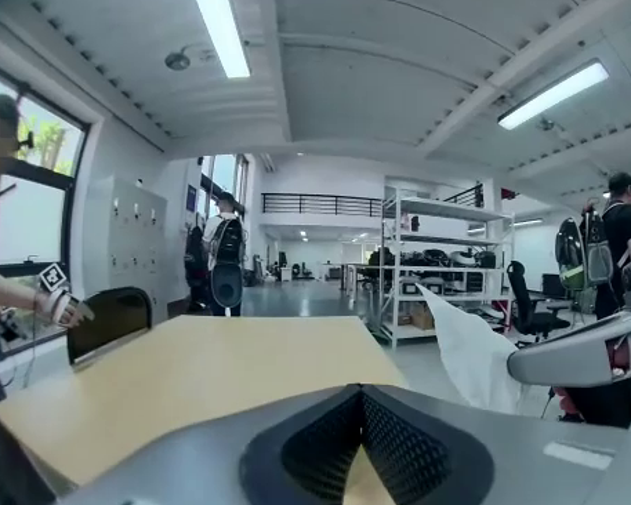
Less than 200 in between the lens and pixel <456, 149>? Yes.
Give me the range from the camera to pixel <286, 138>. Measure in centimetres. 259
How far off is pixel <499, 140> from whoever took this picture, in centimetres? 205
